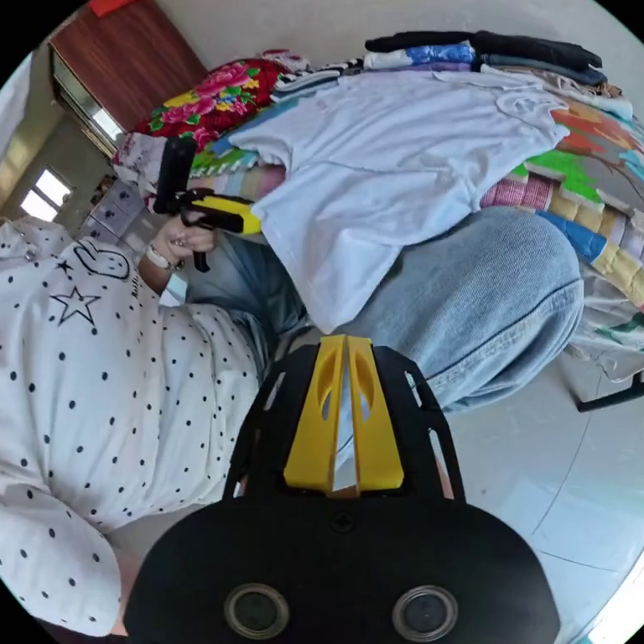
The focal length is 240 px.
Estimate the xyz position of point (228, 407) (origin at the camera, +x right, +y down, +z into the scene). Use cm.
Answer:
(-12.7, 11.1, 29.0)

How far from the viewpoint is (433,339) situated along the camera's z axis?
18.8 cm

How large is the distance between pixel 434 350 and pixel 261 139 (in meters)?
0.601

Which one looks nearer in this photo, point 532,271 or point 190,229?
point 532,271

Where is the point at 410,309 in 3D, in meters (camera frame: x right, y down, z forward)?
(0.081, -0.012, 0.207)

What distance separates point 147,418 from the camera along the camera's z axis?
7.58 inches

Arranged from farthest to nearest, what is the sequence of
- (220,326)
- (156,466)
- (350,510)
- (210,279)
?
(210,279) → (220,326) → (156,466) → (350,510)

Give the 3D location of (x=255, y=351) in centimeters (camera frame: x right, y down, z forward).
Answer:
(-11.9, 5.1, 41.0)

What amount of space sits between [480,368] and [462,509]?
183mm

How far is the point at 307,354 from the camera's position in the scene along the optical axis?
10.2 cm

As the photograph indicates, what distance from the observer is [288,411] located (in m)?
0.076

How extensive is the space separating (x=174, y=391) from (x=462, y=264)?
327 millimetres

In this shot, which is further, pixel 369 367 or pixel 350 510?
pixel 369 367

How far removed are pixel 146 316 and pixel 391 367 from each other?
0.972ft

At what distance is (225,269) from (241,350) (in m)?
0.347

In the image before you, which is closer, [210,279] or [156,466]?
[156,466]

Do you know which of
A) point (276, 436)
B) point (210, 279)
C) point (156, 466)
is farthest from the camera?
point (210, 279)

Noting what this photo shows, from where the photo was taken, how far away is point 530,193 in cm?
17.6

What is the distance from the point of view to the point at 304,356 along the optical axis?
0.100 metres

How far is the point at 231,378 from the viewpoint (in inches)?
11.97

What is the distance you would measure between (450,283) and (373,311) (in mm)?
81

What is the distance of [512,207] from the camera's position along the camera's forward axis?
180 mm

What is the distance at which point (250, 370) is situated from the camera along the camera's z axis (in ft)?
1.098
